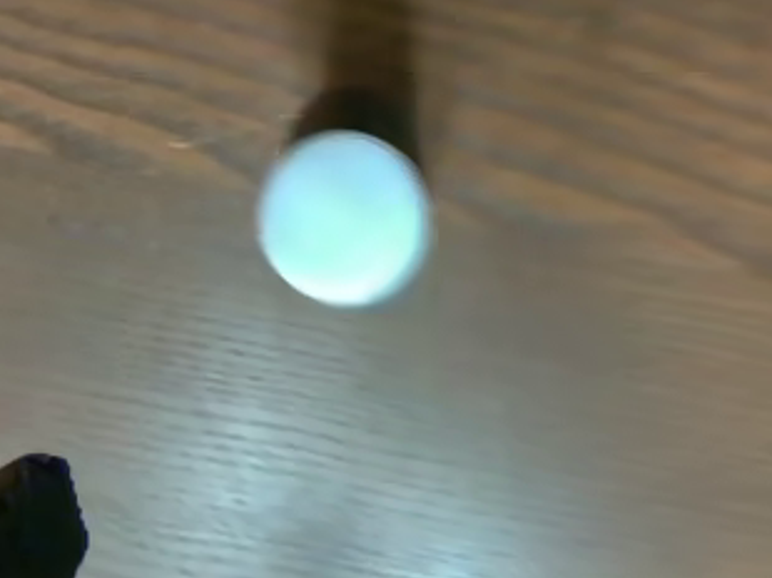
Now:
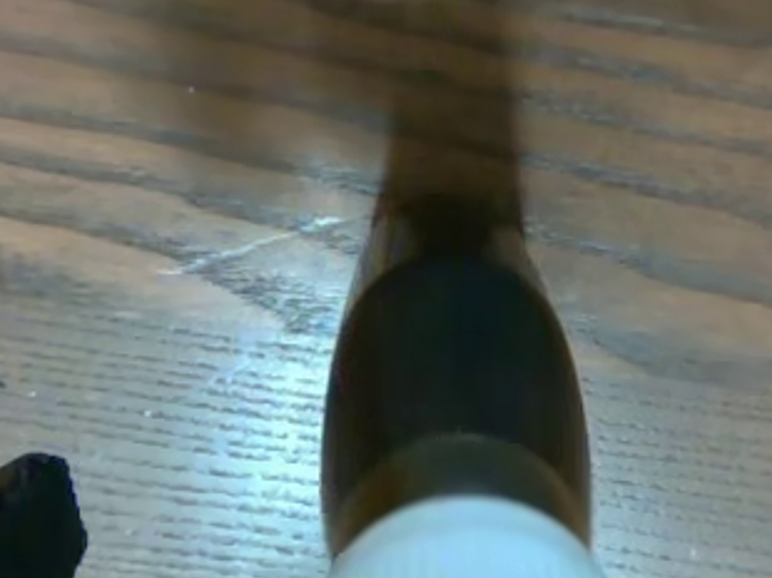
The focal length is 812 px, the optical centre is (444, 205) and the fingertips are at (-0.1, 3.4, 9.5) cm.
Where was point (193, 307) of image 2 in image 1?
[192, 170]
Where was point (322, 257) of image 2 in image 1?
[282, 140]
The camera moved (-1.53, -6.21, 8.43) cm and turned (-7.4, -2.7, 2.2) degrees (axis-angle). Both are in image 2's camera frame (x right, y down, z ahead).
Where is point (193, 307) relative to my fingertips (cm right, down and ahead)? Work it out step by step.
In image 1: (192, 170)
Lens distortion: small
Without the rotation = (192, 170) rotated by (7.4, 2.7, -2.2) degrees = (227, 74)
Parallax in y = 74 - 307 = -233 px
Pixels from centre = 74 - 205 = -131 px
Depth = (focal length * move down - pixels from centre * move ahead) / parallax = (812 * (-6.21) - (-131) * 8.43) / (-233) = (-5042.52 - (-1104.33)) / (-233) = -3938.19 / (-233) = 16.9 cm
Right of the camera = (x - centre x) * depth / focal length = (193 - 444) * 16.9 / 812 = -5.2 cm
Down from the camera = (y - centre y) * depth / focal length = (307 - 205) * 16.9 / 812 = 2.1 cm
Offset = (right, down, depth) - fingertips = (-5.2, 2.1, 16.9) - (-0.1, 3.4, 9.5) = (-5.1, -1.3, 7.4) cm
Would closing now pinch that exact spot? no
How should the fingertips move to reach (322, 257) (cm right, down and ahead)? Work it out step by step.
In image 1: (282, 140)
Lens distortion: small
Without the rotation = (282, 140) rotated by (7.4, 2.7, -2.2) degrees = (314, 39)
Parallax in y = 39 - 257 = -218 px
Pixels from centre = 39 - 205 = -166 px
Depth = (focal length * move down - pixels from centre * move ahead) / parallax = (812 * (-6.21) - (-166) * 8.43) / (-218) = (-5042.52 - (-1399.38)) / (-218) = -3643.14 / (-218) = 16.7 cm
Right of the camera = (x - centre x) * depth / focal length = (322 - 444) * 16.7 / 812 = -2.5 cm
Down from the camera = (y - centre y) * depth / focal length = (257 - 205) * 16.7 / 812 = 1.1 cm
Offset = (right, down, depth) - fingertips = (-2.5, 1.1, 16.7) - (-0.1, 3.4, 9.5) = (-2.4, -2.3, 7.2) cm
Would closing now pinch that exact spot? no
